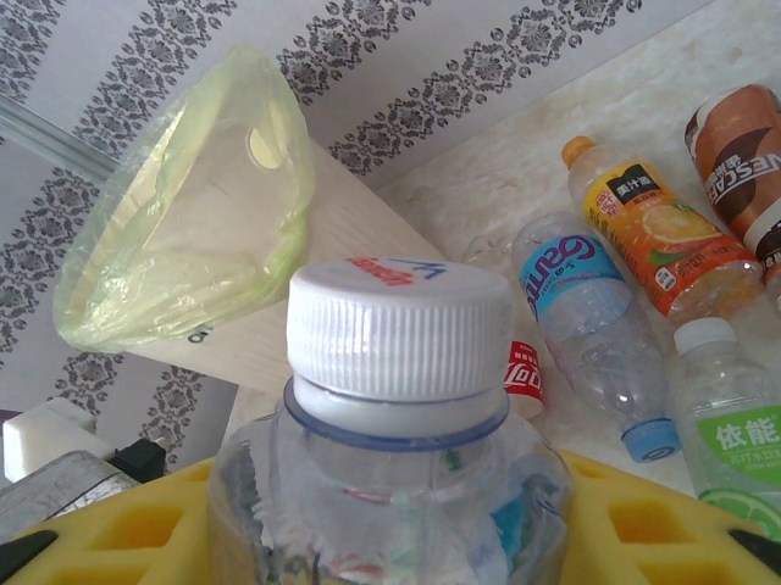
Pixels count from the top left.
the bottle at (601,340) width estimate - 0.069 m
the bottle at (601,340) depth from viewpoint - 0.325 m
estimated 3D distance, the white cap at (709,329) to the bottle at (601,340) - 0.063 m
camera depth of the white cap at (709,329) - 0.290 m
